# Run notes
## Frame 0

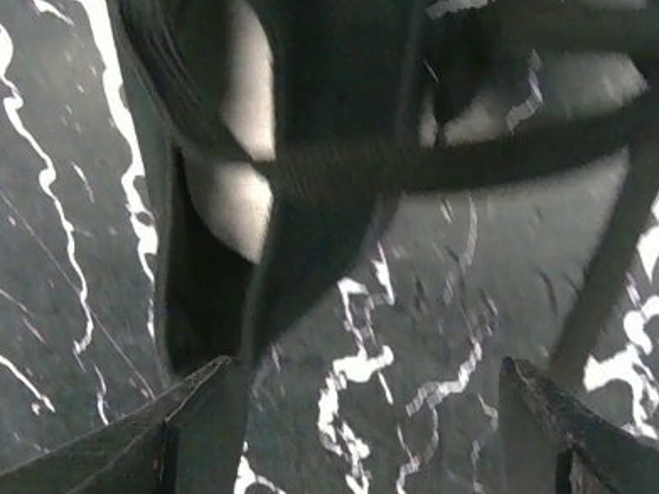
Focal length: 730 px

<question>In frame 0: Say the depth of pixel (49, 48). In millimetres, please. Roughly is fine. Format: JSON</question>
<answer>{"value_mm": 218}</answer>
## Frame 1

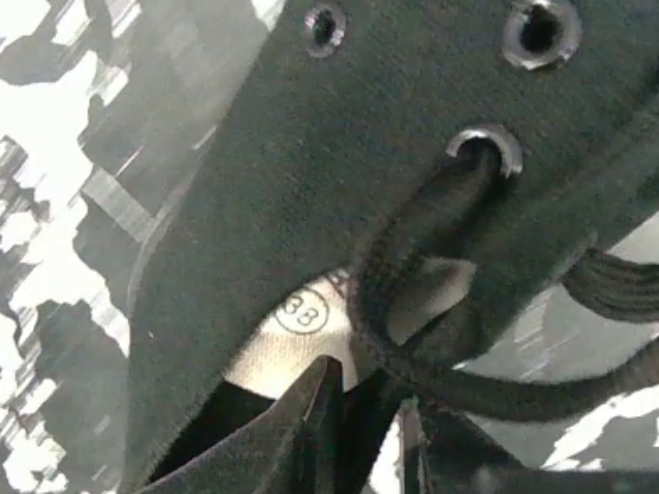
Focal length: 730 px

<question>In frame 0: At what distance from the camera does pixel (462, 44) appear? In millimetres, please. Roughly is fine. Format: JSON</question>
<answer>{"value_mm": 184}</answer>
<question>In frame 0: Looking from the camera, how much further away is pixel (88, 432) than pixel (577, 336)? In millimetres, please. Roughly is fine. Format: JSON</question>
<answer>{"value_mm": 88}</answer>
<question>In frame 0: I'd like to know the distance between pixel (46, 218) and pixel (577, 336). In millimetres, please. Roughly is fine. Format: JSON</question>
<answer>{"value_mm": 176}</answer>
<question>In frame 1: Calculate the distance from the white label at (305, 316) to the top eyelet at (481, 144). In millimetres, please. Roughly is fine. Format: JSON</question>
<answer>{"value_mm": 46}</answer>
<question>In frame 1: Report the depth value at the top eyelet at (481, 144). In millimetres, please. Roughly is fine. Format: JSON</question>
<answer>{"value_mm": 95}</answer>
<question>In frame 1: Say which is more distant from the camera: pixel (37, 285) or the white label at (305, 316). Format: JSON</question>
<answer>{"value": "pixel (37, 285)"}</answer>
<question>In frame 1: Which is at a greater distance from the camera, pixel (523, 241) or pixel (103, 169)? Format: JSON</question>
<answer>{"value": "pixel (103, 169)"}</answer>
